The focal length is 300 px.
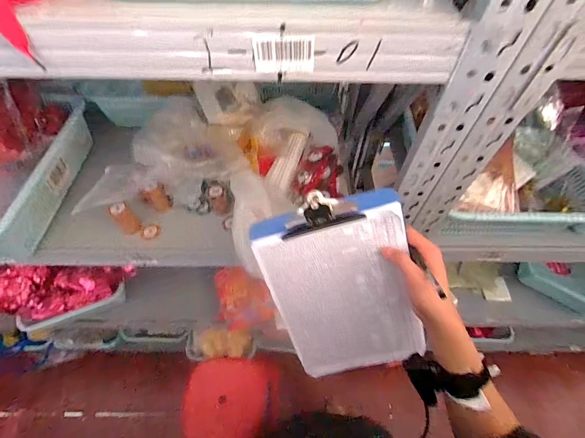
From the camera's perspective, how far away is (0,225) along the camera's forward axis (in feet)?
1.609

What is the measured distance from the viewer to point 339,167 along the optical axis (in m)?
0.681

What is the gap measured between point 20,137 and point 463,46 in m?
0.782

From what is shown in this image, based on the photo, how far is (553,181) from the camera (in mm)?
574

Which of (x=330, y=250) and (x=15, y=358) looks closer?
(x=330, y=250)

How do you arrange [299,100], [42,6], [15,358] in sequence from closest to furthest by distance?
[42,6], [299,100], [15,358]

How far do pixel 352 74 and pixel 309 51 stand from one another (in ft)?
0.159

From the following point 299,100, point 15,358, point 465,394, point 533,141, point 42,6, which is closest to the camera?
point 42,6

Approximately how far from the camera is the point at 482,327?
1282mm

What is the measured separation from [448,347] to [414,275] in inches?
4.43

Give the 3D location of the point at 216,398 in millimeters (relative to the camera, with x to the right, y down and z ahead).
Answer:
(-253, 603, 990)

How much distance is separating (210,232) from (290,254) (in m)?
0.281

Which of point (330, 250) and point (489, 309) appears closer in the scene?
point (330, 250)

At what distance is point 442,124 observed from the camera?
13.13 inches

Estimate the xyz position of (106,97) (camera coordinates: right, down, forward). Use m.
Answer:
(-0.448, -0.294, 0.714)

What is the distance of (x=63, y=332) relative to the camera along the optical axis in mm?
1237

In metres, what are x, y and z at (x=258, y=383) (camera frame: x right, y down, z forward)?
(-0.116, 0.569, 1.023)

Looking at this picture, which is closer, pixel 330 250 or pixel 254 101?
pixel 330 250

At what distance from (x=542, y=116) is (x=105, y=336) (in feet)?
5.440

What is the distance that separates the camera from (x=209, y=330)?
1228 millimetres

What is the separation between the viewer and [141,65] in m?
0.285

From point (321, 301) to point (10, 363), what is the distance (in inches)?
59.03

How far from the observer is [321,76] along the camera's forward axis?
0.939 ft
